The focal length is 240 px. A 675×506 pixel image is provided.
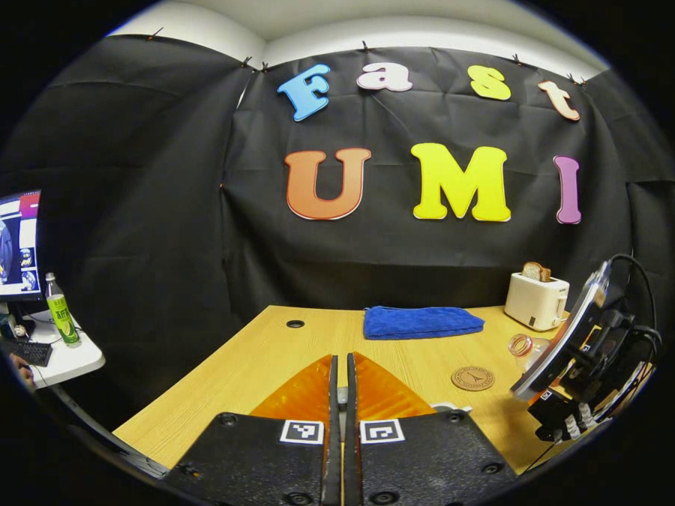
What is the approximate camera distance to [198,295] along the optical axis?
0.74 m

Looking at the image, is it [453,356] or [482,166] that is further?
[482,166]

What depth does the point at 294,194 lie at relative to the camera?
2.612ft

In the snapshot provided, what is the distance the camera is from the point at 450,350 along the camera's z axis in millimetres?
467

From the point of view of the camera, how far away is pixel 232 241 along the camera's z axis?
834 millimetres

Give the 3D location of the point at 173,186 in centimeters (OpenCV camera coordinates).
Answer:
(-55.6, -25.9, 64.6)

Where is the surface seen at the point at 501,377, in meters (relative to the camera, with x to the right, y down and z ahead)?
(0.313, 0.271, 0.320)

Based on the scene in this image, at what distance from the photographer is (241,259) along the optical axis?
0.85m

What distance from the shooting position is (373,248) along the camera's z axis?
0.74m

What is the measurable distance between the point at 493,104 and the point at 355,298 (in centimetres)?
99.1

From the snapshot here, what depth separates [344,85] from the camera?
74.9cm

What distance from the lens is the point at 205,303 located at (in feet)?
2.50

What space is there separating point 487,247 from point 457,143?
15.99 inches

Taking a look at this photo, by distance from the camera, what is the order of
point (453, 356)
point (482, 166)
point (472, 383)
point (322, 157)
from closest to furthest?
1. point (472, 383)
2. point (453, 356)
3. point (482, 166)
4. point (322, 157)

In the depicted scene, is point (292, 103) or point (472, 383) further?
point (292, 103)

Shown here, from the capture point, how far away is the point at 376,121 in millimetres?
734

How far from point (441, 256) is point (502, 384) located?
47.5 cm

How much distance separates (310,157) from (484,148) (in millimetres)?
616

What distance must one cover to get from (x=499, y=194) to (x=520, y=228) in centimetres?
14.7

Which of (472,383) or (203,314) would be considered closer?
(472,383)

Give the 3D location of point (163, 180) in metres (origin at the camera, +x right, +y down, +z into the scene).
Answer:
(-0.582, -0.277, 0.608)

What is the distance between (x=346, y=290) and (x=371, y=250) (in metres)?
0.17

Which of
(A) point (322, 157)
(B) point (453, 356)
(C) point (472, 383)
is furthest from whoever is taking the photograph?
(A) point (322, 157)
